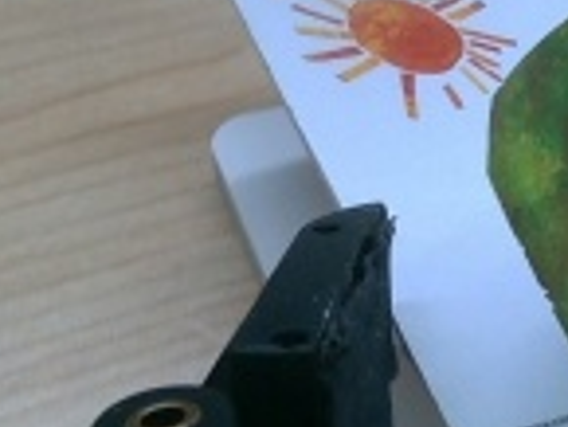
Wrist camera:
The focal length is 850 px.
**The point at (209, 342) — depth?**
17.0 cm.

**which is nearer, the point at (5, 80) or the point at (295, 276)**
The point at (295, 276).

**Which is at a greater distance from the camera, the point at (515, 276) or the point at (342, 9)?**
The point at (342, 9).

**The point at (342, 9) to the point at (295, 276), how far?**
10.1 cm.

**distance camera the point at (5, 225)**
18.9 cm.

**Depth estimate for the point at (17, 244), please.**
18.6 cm.

